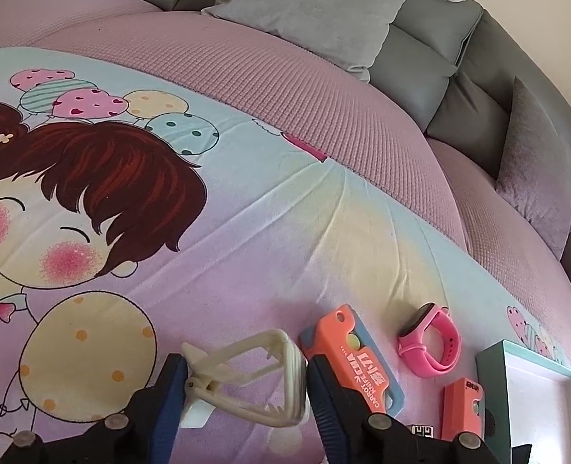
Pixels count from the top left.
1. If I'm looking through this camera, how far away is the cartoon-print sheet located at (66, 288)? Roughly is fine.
Roughly 12 cm from the viewpoint.
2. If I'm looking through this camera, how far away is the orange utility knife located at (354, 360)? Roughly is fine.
Roughly 15 cm from the viewpoint.
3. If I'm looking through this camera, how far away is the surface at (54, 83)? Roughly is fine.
Roughly 21 cm from the viewpoint.
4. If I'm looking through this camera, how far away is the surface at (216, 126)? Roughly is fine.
Roughly 26 cm from the viewpoint.
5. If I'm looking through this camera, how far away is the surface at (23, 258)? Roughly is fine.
Roughly 12 cm from the viewpoint.
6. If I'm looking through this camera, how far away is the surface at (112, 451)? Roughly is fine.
Roughly 5 cm from the viewpoint.
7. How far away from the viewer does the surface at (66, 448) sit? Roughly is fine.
Estimated at 5 cm.
